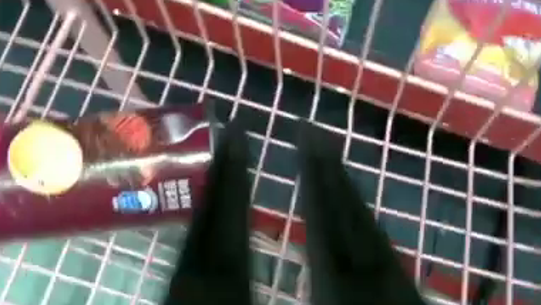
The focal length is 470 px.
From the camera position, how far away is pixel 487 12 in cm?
41.9

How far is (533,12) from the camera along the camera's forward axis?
419mm

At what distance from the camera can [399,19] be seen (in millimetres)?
440

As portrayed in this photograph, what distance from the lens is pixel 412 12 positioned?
1.451ft

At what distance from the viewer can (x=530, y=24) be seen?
41.8 cm
